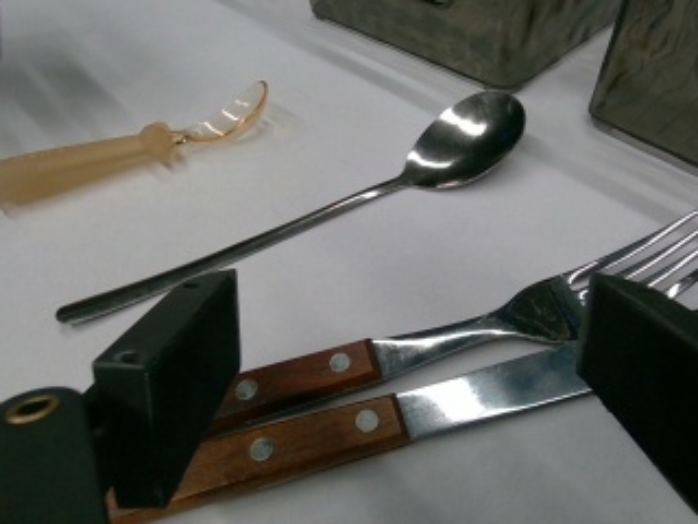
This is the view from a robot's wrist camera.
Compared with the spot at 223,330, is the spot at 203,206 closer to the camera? no
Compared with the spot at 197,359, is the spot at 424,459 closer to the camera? no
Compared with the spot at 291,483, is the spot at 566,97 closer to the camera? no
